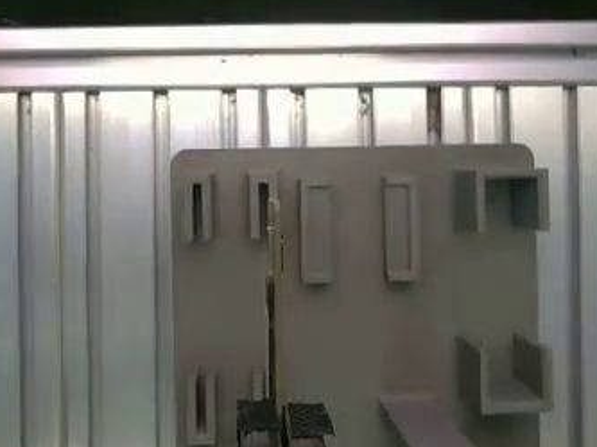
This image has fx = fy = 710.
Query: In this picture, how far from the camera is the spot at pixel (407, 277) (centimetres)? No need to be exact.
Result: Looking through the camera, the spot at pixel (407, 277) is about 40cm away.
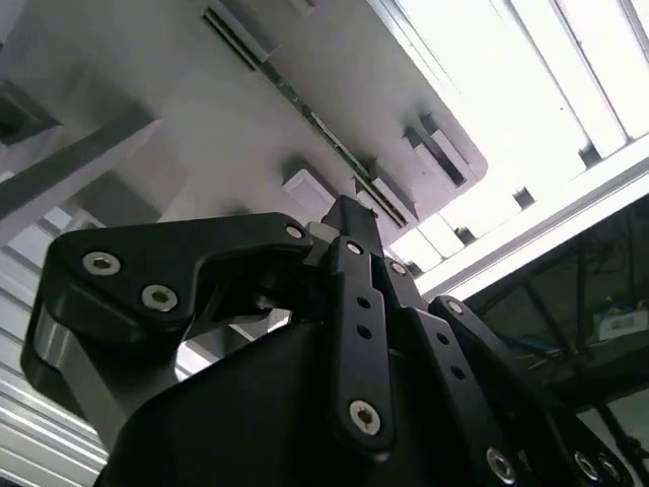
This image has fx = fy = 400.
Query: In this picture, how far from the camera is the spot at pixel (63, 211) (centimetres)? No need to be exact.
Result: Looking through the camera, the spot at pixel (63, 211) is about 25cm away.
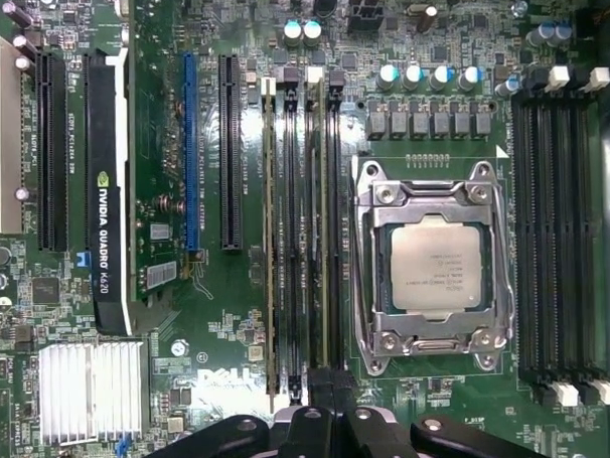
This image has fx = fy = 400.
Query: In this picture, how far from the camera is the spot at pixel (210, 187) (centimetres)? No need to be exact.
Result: Looking through the camera, the spot at pixel (210, 187) is about 19cm away.
